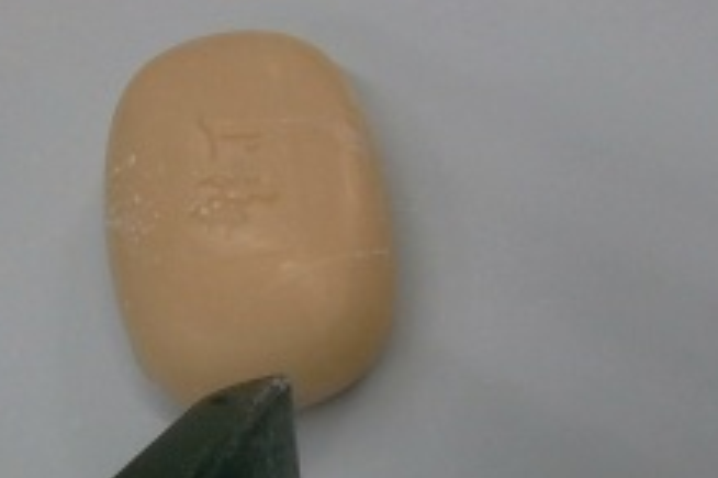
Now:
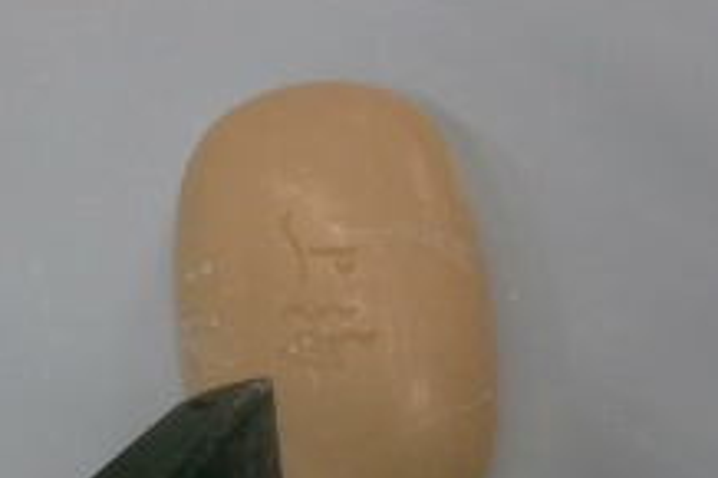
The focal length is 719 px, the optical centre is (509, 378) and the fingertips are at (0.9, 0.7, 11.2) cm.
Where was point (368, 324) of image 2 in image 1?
[270, 188]
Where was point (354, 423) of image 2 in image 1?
[258, 267]
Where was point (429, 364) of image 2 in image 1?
[326, 217]
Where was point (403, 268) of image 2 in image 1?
[301, 146]
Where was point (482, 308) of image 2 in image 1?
[375, 182]
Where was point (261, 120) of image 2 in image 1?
[182, 53]
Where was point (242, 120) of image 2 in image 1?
[166, 59]
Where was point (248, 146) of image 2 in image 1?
[170, 70]
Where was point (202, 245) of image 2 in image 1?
[129, 144]
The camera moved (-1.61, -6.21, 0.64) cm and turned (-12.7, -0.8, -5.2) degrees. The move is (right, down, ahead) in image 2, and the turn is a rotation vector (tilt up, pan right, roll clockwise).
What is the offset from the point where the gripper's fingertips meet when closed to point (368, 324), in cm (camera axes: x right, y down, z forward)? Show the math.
Same point in image 1: (270, 188)
Lens distortion: small
With the camera's turn undone = (270, 188) rotated by (12.7, 0.8, 5.2) degrees = (287, -18)
Parallax in y = -18 - 324 = -342 px
Pixels from centre = -18 - 378 = -396 px
Depth = (focal length * move down - pixels from centre * move ahead) / parallax = (719 * (-6.21) - (-396) * 0.64) / (-342) = (-4464.99 - (-253.44)) / (-342) = -4211.55 / (-342) = 12.3 cm
Right of the camera = (x - centre x) * depth / focal length = (368 - 509) * 12.3 / 719 = -2.4 cm
Down from the camera = (y - centre y) * depth / focal length = (324 - 378) * 12.3 / 719 = -0.9 cm
From the fingertips = (right, down, depth) - fingertips = (-2.4, -0.9, 12.3) - (0.9, 0.7, 11.2) = (-3.3, -1.6, 1.1) cm
Between the fingers? no
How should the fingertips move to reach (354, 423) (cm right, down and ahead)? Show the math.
Same point in image 1: (258, 267)
Lens distortion: small
With the camera's turn undone = (258, 267) rotated by (12.7, 0.8, 5.2) degrees = (272, 72)
Parallax in y = 72 - 423 = -351 px
Pixels from centre = 72 - 378 = -306 px
Depth = (focal length * move down - pixels from centre * move ahead) / parallax = (719 * (-6.21) - (-306) * 0.64) / (-351) = (-4464.99 - (-195.84)) / (-351) = -4269.15 / (-351) = 12.2 cm
Right of the camera = (x - centre x) * depth / focal length = (354 - 509) * 12.2 / 719 = -2.6 cm
Down from the camera = (y - centre y) * depth / focal length = (423 - 378) * 12.2 / 719 = 0.8 cm
From the fingertips = (right, down, depth) - fingertips = (-2.6, 0.8, 12.2) - (0.9, 0.7, 11.2) = (-3.5, 0.1, 1.0) cm
Between the fingers? maybe
